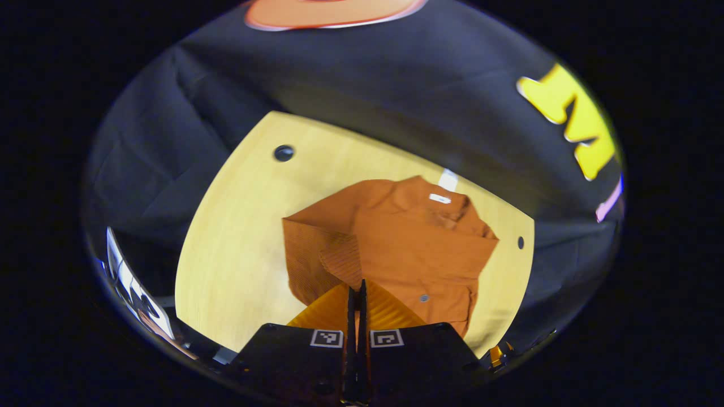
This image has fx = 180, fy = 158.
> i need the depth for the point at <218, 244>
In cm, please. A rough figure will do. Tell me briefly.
That's 31 cm.
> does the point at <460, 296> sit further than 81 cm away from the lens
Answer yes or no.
No
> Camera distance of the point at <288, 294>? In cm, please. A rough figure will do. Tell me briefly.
The camera is 32 cm from the point at <288, 294>.
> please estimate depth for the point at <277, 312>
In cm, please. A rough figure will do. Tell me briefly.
Somewhere near 29 cm.
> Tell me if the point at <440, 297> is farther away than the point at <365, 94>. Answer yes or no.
Yes
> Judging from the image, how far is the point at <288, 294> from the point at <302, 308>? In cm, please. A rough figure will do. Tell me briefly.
I'd say 5 cm.
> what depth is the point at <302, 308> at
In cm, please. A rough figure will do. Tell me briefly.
Depth: 31 cm.
